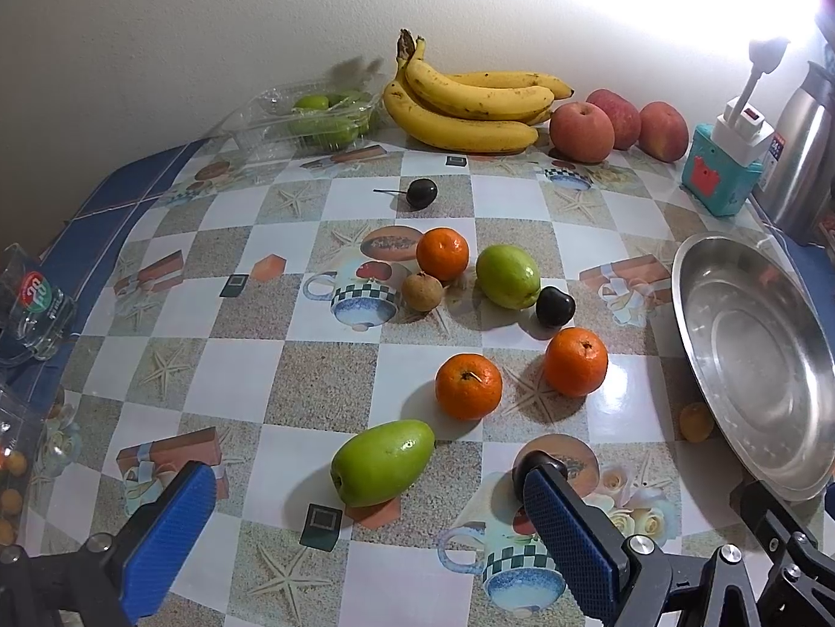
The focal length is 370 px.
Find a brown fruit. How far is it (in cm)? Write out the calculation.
Pixel: (422, 290)
Edges: (407, 277), (437, 306)
Apparent span = sqrt((437 - 407)^2 + (306 - 277)^2) = 42 px
Actual span ≈ 2.6 cm
Depth = focal length * actual span / apparent span = 370 * 2.6 / 42 = 22.9 cm
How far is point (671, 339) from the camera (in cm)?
19.9
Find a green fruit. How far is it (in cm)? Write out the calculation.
Pixel: (378, 462)
Edges: (369, 428), (399, 493)
Apparent span = sqrt((399 - 369)^2 + (493 - 428)^2) = 72 px
Actual span ≈ 3.5 cm
Depth = focal length * actual span / apparent span = 370 * 3.5 / 72 = 18.0 cm
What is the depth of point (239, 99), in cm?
43.0
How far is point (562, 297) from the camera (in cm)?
20.7
